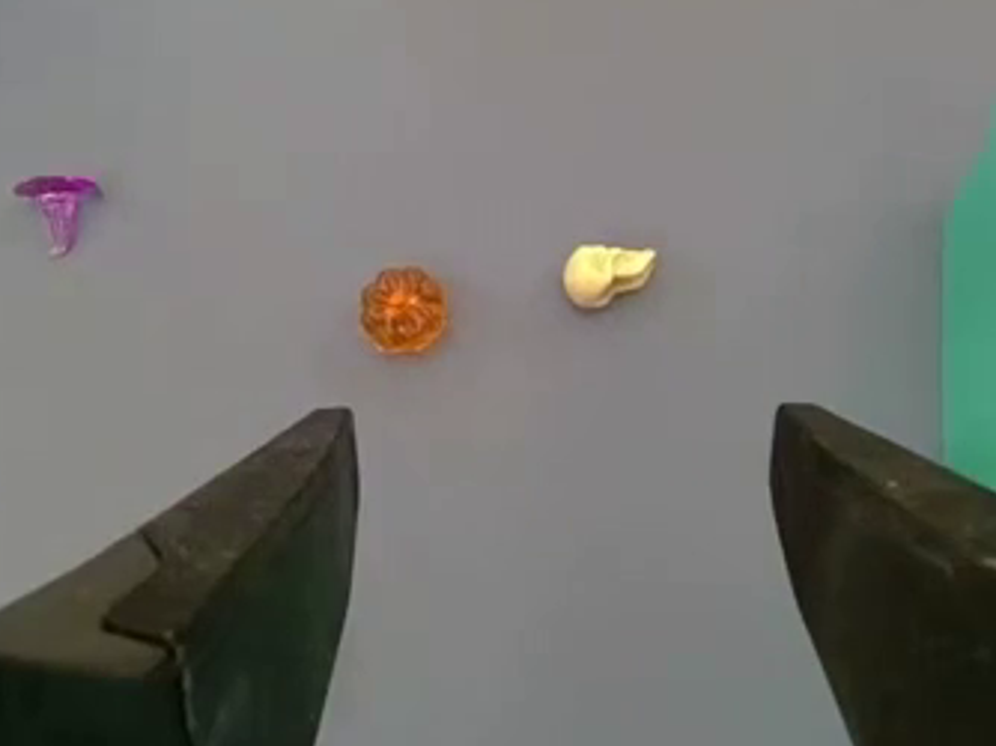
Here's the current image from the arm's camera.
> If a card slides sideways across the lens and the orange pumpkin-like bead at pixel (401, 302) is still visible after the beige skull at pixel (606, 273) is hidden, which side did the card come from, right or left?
right
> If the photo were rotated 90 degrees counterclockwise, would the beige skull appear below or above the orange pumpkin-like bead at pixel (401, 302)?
above
